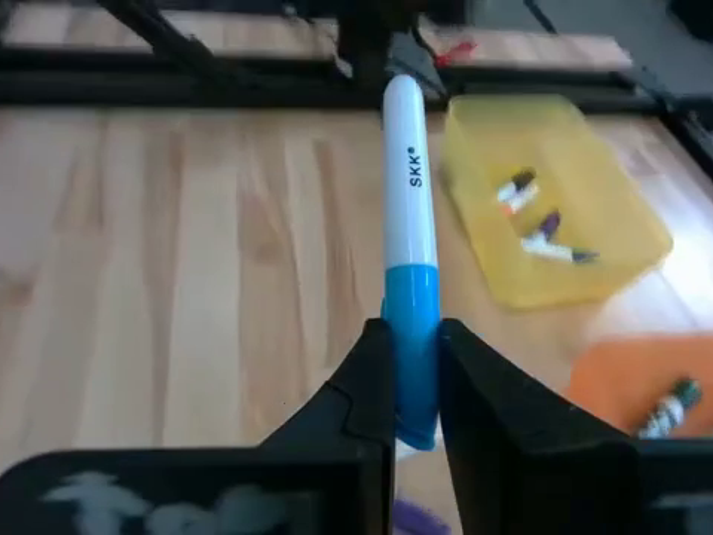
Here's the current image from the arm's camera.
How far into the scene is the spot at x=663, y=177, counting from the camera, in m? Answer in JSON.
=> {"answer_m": 0.494}
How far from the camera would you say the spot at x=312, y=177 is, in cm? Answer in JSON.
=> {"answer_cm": 42.9}
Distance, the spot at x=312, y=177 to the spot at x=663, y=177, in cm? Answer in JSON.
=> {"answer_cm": 36.9}
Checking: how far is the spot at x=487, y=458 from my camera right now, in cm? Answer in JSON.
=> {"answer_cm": 7.0}
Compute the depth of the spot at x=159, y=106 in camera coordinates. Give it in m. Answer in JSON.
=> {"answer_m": 0.460}
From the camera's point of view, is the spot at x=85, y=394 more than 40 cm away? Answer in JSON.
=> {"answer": false}
